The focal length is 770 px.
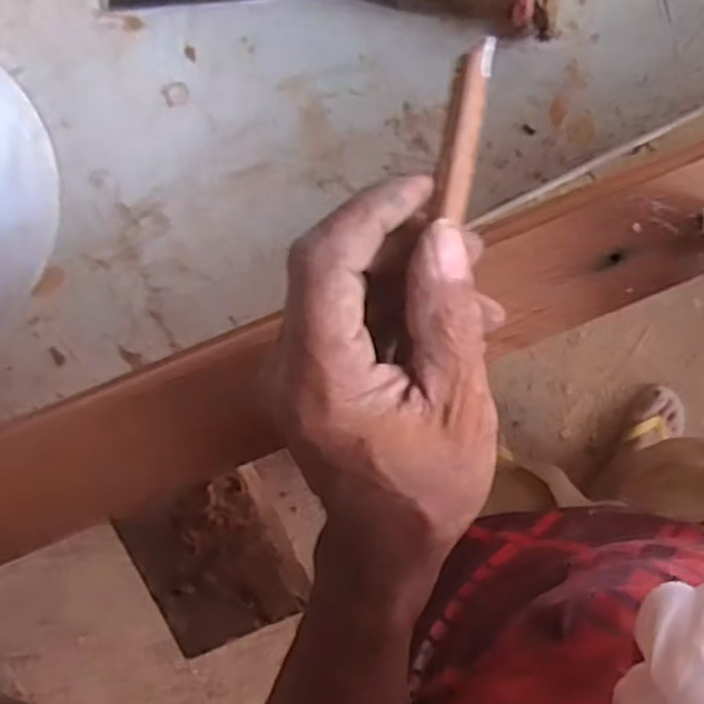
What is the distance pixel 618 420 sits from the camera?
4.082 feet

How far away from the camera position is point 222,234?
45.9cm

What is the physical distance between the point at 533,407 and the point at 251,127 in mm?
927

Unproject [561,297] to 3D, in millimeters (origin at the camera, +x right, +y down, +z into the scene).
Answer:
(91, -22, 315)

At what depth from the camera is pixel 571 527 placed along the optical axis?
0.525 m

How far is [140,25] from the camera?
45.8 centimetres

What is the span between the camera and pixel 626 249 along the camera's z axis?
0.309m

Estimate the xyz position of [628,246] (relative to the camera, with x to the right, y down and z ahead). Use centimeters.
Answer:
(11.8, -4.4, 30.9)

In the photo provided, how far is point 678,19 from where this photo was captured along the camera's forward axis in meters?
0.412

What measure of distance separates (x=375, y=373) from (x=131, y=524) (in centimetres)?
29.9

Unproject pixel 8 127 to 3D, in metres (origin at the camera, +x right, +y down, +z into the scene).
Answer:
(-0.154, -0.103, 0.427)

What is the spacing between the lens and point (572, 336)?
1.256 m

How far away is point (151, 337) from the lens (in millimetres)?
466

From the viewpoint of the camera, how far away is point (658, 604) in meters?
0.232
